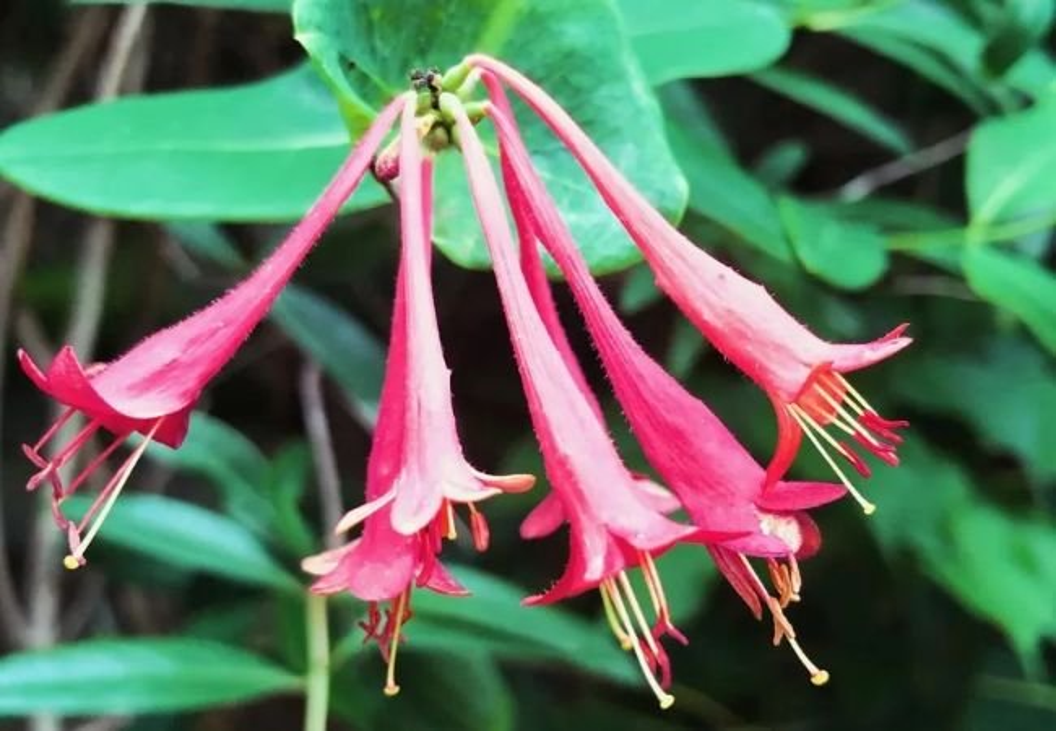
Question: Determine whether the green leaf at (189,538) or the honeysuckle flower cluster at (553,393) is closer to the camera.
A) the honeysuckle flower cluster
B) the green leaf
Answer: A

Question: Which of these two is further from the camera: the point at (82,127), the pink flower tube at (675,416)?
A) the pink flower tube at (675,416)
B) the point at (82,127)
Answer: B

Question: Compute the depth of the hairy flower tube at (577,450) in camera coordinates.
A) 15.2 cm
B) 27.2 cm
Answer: A

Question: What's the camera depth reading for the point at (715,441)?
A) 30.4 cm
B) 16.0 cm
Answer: B

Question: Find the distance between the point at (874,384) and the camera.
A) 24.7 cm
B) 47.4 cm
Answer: A

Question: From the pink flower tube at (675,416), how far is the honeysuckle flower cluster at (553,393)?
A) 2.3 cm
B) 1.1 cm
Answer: B

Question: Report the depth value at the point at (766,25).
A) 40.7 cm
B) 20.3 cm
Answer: B

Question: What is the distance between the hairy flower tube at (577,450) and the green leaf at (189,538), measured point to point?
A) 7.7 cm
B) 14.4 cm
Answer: A

